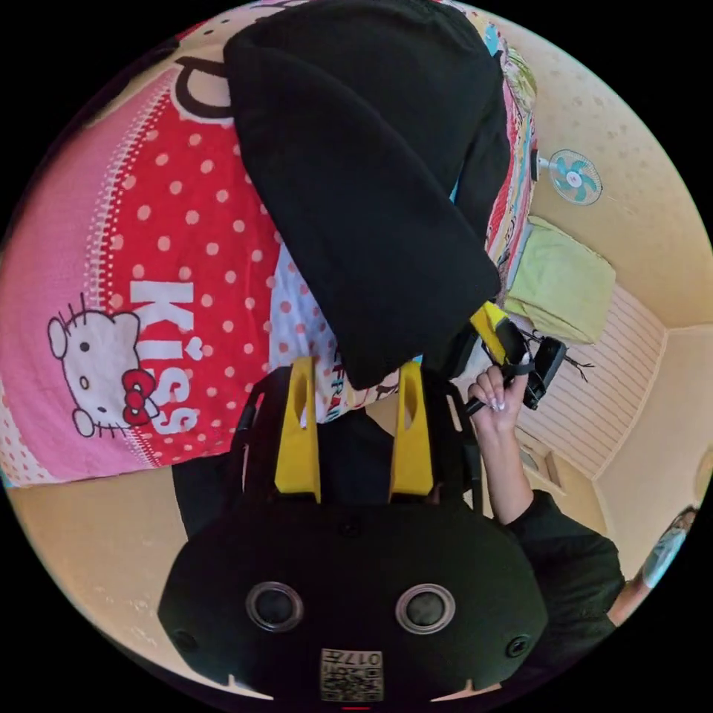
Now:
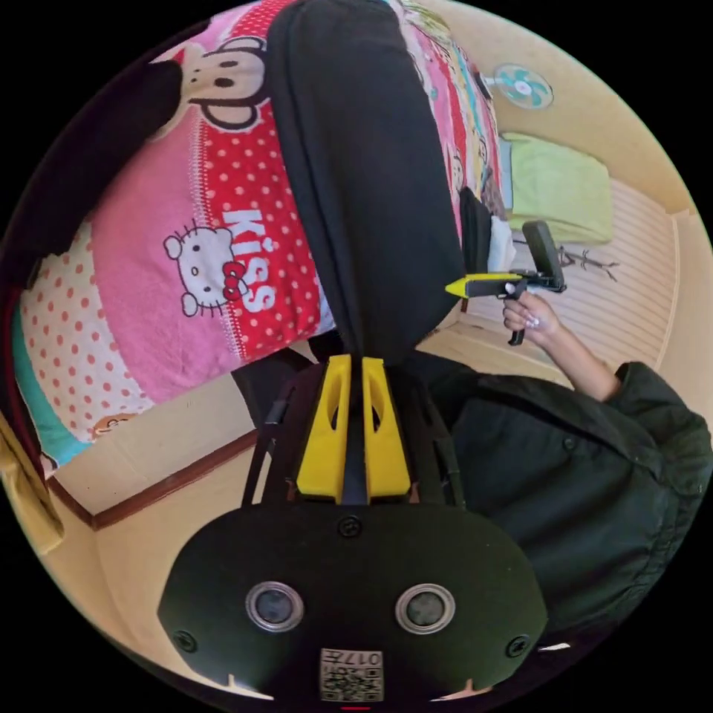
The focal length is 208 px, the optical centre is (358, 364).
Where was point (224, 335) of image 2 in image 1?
[132, 454]
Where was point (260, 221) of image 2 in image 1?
[189, 306]
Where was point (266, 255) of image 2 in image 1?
[189, 364]
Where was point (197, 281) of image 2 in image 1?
[88, 397]
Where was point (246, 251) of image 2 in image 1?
[158, 355]
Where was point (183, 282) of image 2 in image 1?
[72, 395]
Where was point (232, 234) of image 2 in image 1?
[139, 323]
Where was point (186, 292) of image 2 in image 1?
[78, 408]
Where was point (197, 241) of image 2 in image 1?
[85, 334]
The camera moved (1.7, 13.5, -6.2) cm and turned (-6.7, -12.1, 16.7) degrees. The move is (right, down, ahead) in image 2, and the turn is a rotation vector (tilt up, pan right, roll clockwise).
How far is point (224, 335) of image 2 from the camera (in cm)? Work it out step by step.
Same point in image 1: (132, 454)
Lens distortion: too large to triangulate
Estimated depth ≈ 20.0 cm
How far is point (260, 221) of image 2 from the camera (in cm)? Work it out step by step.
Same point in image 1: (189, 306)
Lens distortion: too large to triangulate
Estimated depth ≈ 17.9 cm
